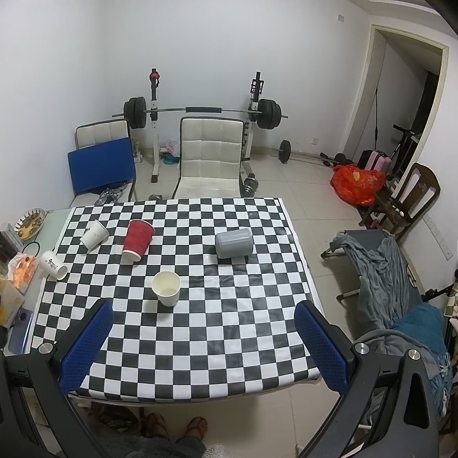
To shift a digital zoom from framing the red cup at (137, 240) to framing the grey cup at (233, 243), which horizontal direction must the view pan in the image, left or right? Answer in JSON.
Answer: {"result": "right"}
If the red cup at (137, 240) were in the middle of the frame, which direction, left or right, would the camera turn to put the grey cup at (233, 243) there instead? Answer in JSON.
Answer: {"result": "right"}
